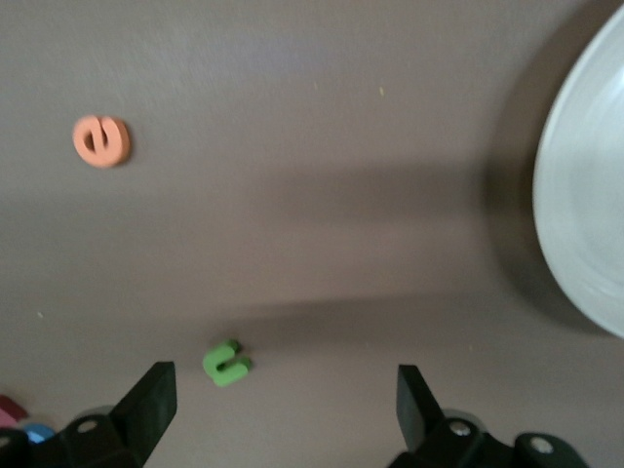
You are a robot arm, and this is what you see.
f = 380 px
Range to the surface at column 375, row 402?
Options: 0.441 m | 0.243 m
0.243 m
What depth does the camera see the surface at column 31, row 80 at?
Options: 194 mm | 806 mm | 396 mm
194 mm
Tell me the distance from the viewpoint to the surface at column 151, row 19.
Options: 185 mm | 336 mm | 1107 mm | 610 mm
185 mm
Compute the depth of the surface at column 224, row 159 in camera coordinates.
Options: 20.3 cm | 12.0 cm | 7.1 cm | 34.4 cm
20.3 cm
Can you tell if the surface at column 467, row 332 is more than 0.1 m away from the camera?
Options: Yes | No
Yes
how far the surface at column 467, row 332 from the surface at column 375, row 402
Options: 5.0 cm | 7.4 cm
7.4 cm
